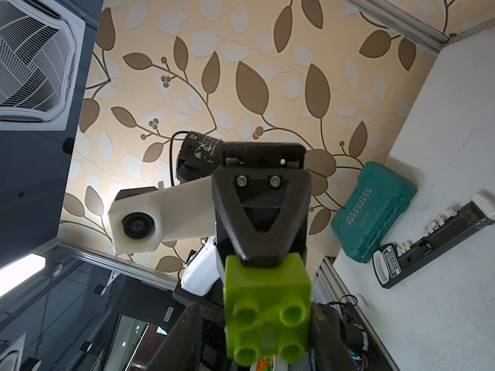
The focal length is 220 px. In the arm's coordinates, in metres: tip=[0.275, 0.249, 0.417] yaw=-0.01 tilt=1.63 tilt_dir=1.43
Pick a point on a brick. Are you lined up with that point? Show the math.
Brick: pixel (268, 317)
Spot straight below the gripper: right of the picture
Error right in the picture: about 0.011 m, ignoring height (the point only appears left of the landing spot because of the viewpoint)
Error up in the picture: about -0.009 m
Picture right, in the arm's axes = (cos(yaw), sin(yaw)) = (cos(-0.01), sin(-0.01)) = (1.000, -0.010)
Picture up, in the arm's axes = (-sin(yaw), cos(yaw)) = (0.010, 1.000)
Move = error right * picture right + error up * picture up = 0.011 * (1.000, -0.010) + (-0.009) * (0.010, 1.000) = (0.011, -0.009) m
Target = tip + move = (0.275, 0.249) + (0.011, -0.009) = (0.286, 0.240) m
Length of the move = sqrt(0.011^2 + (-0.009)^2) = 0.014 m
Lined up (within 0.02 m)? 0.014 < 0.02, so yes
